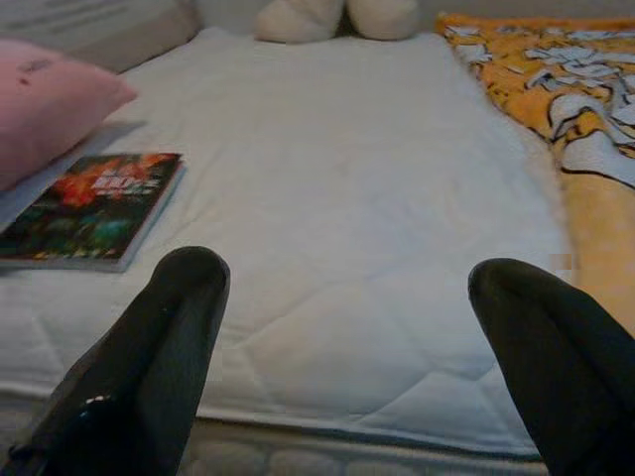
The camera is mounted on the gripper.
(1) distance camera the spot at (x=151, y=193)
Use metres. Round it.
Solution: Estimated at 0.46 meters.
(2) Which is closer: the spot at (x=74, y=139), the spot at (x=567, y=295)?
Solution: The spot at (x=567, y=295) is the nearer one.
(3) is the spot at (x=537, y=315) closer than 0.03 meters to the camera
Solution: Nope
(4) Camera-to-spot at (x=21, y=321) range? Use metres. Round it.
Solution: Approximately 0.36 meters.
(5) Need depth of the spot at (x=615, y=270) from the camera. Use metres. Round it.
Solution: Around 0.33 meters.
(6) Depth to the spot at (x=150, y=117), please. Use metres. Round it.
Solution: Maybe 0.68 meters.
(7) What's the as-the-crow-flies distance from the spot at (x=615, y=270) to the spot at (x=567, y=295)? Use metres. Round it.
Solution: Looks like 0.32 meters.
